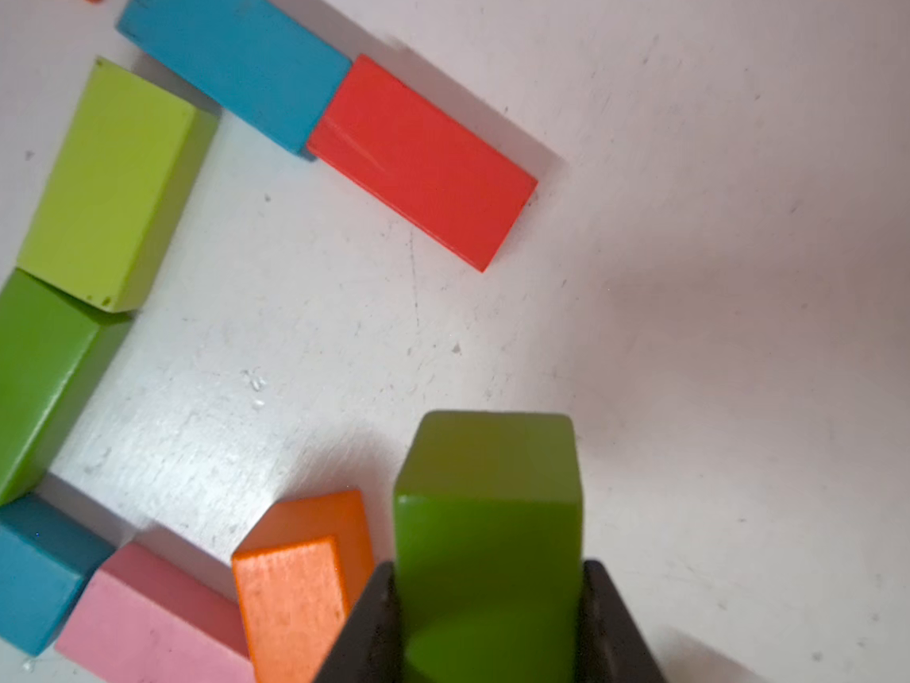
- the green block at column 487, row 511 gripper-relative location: left: 2 millimeters, then up: 23 millimeters, then back: 4 millimeters
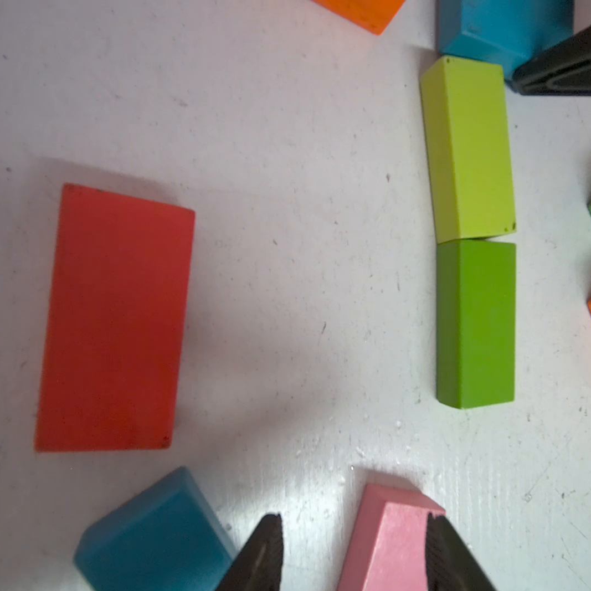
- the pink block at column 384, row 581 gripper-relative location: right: 11 millimeters, then down: 43 millimeters, then forward: 15 millimeters
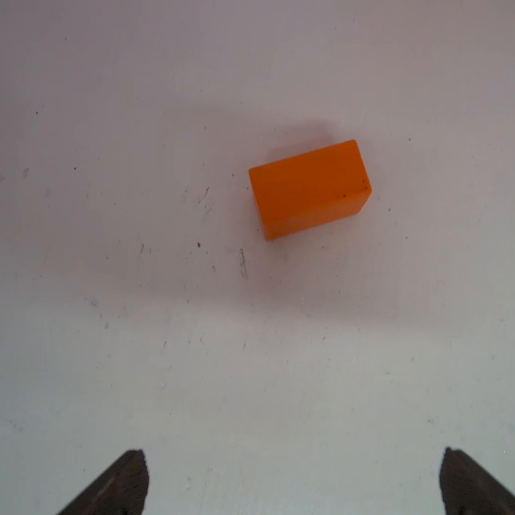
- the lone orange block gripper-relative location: right: 10 millimeters, then up: 54 millimeters, then forward: 108 millimeters
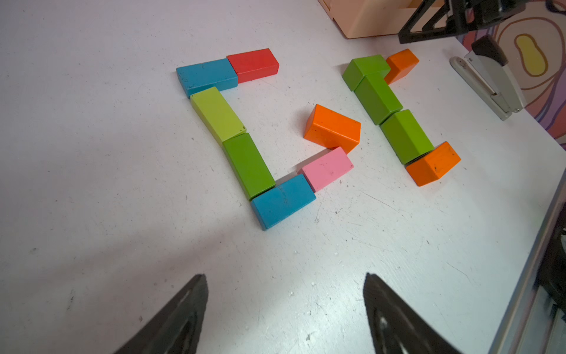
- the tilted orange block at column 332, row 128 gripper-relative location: right: 54 millimeters, then up: 30 millimeters, then forward: 158 millimeters
